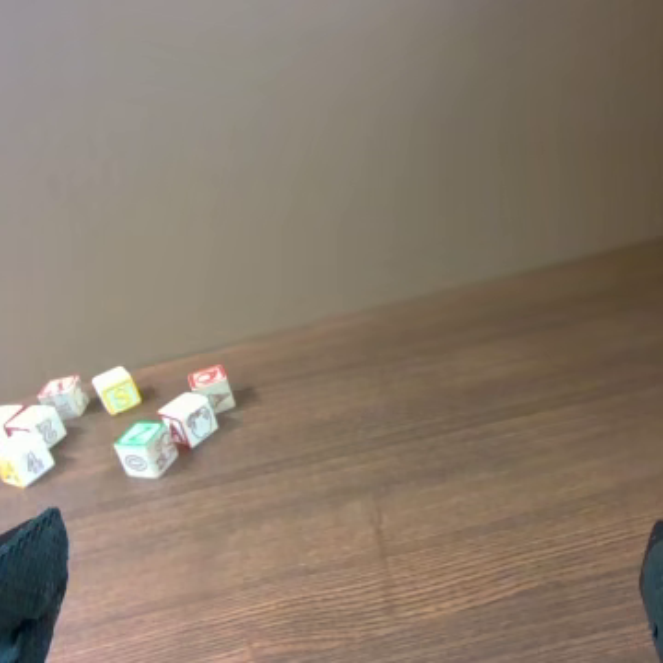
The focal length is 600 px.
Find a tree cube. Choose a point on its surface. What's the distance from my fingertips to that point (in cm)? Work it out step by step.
Where the fingertips would meet: pixel (354, 548), depth ≈ 9.5 cm
Tree cube: pixel (207, 380), depth ≈ 49.5 cm
Forward = object depth - fingertip depth = 49.5 - 9.5 = 40.0 cm
Right of the fingertips ≈ -12.2 cm
Down from the fingertips ≈ 0.7 cm
Distance = √(forward² + right² + down²) = √(40.0² + (-12.2)² + 0.7²) = 41.8 cm
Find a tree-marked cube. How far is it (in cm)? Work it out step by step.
Position in the image: (146, 452)
Edges: (133, 424), (158, 475)
Span in the image = √((158 - 133)² + (475 - 424)²) = 57 px
Real span ≈ 4.3 cm
Depth = focal length · real span / span in the image = 600 · 4.3 / 57 = 45.3 cm
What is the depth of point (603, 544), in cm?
30.9
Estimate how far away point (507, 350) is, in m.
0.506
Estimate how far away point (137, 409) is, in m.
0.538
